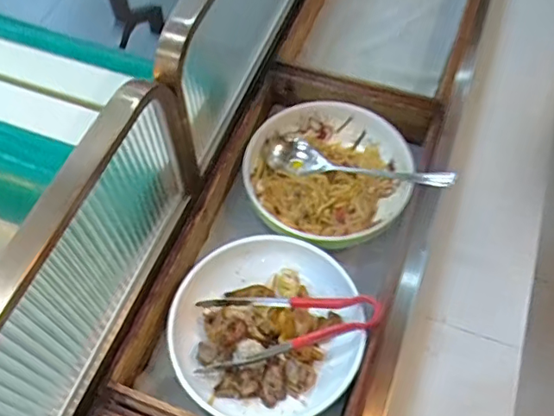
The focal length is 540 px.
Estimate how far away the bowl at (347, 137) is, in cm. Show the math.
Opposite edges: (241, 169), (415, 169)
Actual span across the view ≈ 26.2 cm
Span in the image = 415 - 241 = 174 px
Depth = focal length * actual span / span in the image = 540 * 26.2 / 174 = 81.3 cm
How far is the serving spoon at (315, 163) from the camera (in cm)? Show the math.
Opposite edges: (264, 144), (449, 186)
Actual span across the view ≈ 28.1 cm
Span in the image = sqrt((449 - 264)^2 + (186 - 144)^2) = 190 px
Depth = focal length * actual span / span in the image = 540 * 28.1 / 190 = 79.9 cm
